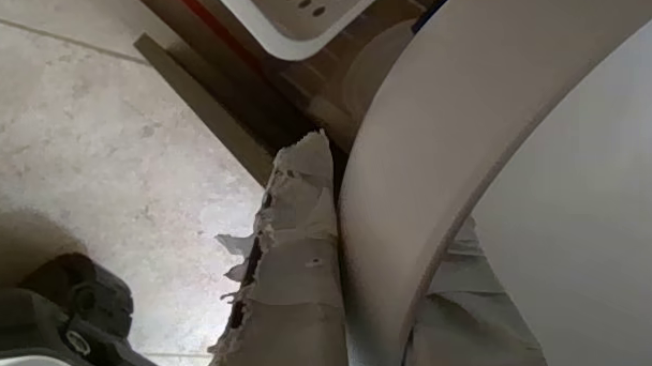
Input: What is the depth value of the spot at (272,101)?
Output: 613 mm
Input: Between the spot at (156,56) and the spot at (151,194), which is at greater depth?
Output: The spot at (151,194)
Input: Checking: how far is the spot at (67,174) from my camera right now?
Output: 670 mm
